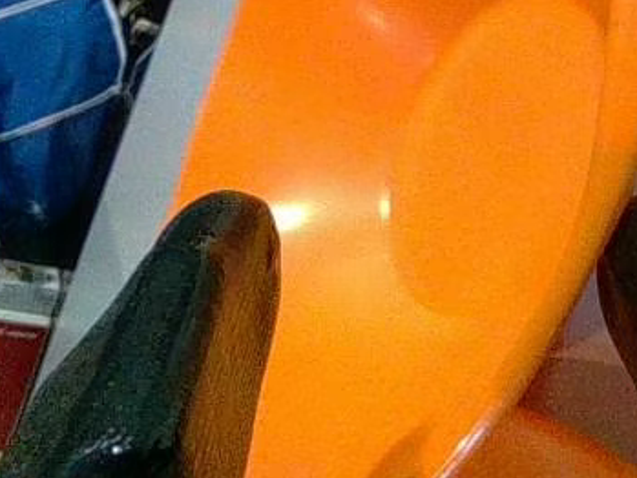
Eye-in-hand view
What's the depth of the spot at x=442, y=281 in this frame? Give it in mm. 186 mm.
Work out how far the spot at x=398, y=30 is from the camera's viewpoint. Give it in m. 0.215 m.
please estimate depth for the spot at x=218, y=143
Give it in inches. 9.3 in.
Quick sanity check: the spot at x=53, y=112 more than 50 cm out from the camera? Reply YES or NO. YES.
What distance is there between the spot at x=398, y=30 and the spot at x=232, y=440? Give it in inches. 6.3 in.
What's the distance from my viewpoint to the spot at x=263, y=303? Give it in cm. 9.9 cm.
